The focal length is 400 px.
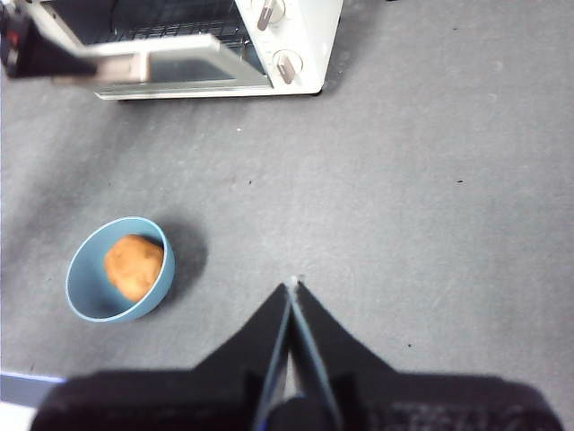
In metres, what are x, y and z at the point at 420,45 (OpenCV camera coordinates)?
(0.171, -0.229, 0.552)

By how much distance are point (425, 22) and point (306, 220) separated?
13.36 inches

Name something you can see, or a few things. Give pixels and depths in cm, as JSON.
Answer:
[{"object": "bowl", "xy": [91, 301], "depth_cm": 45.2}, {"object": "oven", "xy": [305, 37], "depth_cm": 45.2}]

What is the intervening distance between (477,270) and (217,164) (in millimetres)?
341

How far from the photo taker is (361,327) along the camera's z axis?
395mm

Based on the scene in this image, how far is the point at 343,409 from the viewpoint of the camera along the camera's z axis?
6.5 cm

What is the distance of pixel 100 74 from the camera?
46.0cm

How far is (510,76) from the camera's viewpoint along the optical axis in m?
0.49

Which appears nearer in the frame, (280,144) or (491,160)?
(491,160)

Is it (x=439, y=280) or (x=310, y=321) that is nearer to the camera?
(x=310, y=321)

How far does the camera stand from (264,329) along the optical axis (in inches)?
3.76

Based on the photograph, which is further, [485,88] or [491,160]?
[485,88]

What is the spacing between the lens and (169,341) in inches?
17.40

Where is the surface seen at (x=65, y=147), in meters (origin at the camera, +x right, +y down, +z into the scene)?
(-0.359, -0.105, 0.640)

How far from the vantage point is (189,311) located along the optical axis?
0.45 m

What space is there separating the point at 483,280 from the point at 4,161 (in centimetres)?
72.6

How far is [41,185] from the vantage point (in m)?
0.61

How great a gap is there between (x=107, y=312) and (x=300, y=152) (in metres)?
0.29
